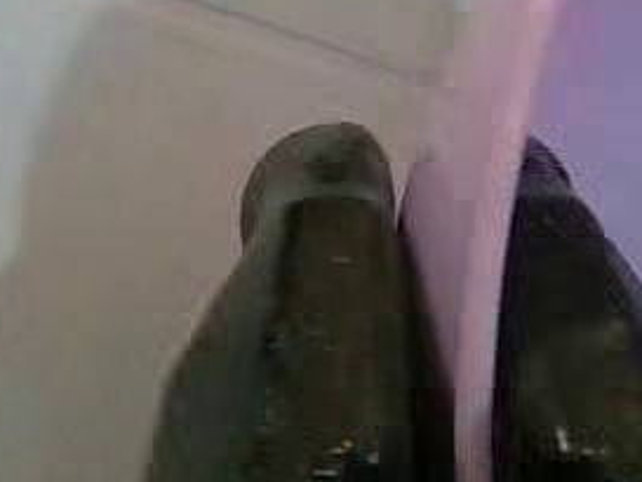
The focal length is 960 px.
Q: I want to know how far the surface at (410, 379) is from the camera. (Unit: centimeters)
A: 7.0 cm
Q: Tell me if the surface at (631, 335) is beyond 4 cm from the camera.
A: yes
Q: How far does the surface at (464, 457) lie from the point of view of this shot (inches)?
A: 2.5 in
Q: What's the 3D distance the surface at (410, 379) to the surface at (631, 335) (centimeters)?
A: 1.6 cm
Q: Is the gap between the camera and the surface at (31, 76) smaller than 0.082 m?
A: no
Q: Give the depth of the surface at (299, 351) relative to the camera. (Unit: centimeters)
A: 6.3 cm
